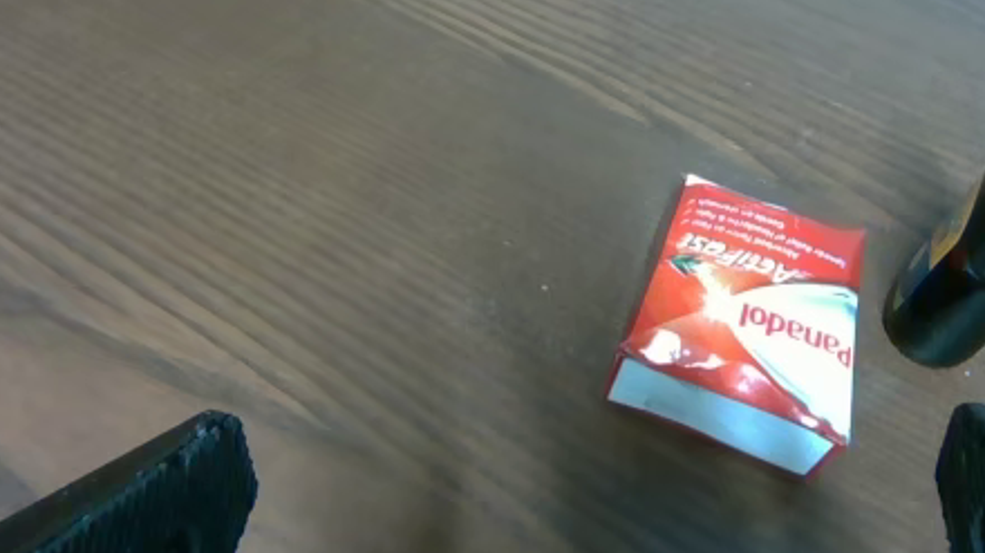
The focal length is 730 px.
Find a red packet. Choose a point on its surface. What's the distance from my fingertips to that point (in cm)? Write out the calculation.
Where the fingertips would meet: pixel (571, 447), depth ≈ 9.5 cm
Red packet: pixel (735, 363), depth ≈ 21.9 cm
Forward = object depth - fingertip depth = 21.9 - 9.5 = 12.4 cm
Right of the fingertips ≈ 4.8 cm
Down from the fingertips ≈ 1.9 cm
Total distance = √(forward² + right² + down²) = √(12.4² + 4.8² + 1.9²) = 13.4 cm
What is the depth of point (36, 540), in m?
0.062
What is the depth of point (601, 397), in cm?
24.0
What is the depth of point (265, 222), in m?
0.265
